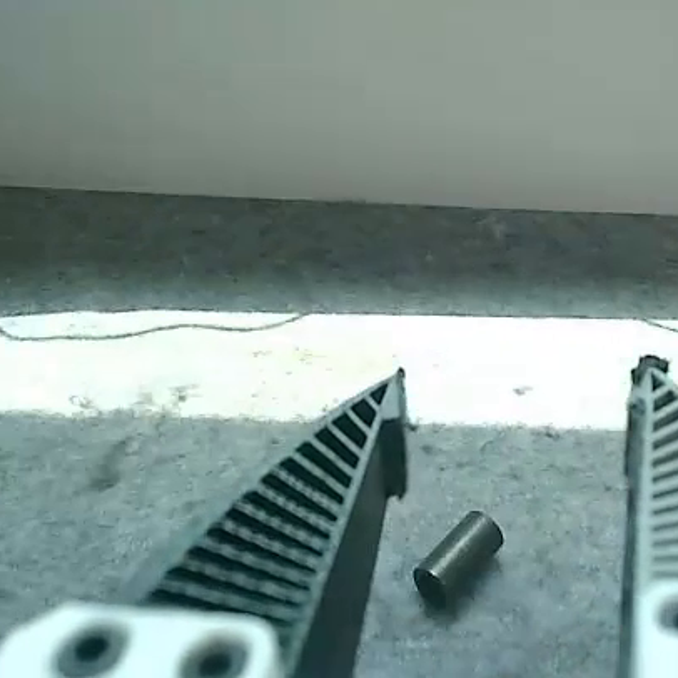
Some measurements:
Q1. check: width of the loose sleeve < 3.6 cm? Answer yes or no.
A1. yes

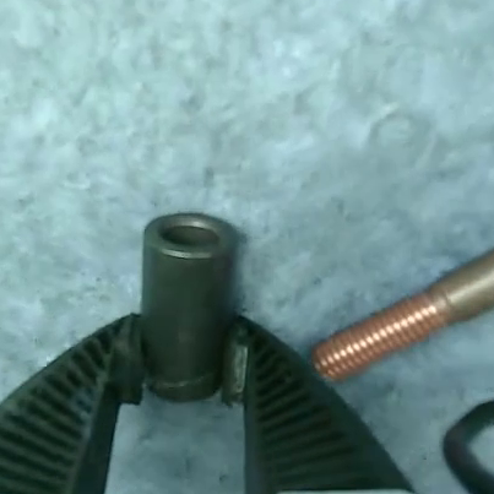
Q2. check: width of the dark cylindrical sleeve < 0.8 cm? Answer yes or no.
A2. no

